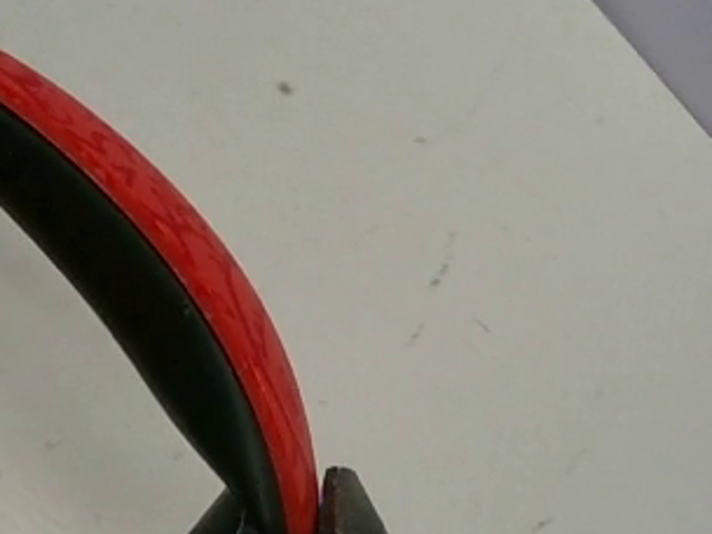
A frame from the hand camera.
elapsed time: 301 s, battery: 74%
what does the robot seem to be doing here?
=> grasping a curved band
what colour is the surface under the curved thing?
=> off-white
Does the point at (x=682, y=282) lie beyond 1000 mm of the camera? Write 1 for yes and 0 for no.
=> 0
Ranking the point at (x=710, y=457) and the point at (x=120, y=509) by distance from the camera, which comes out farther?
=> The point at (x=710, y=457).
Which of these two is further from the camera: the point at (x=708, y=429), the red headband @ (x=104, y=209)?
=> The point at (x=708, y=429).
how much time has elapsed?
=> 301 s
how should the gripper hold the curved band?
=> grip it gently but firmly so its glossy surface doesn't get scratched or slip.
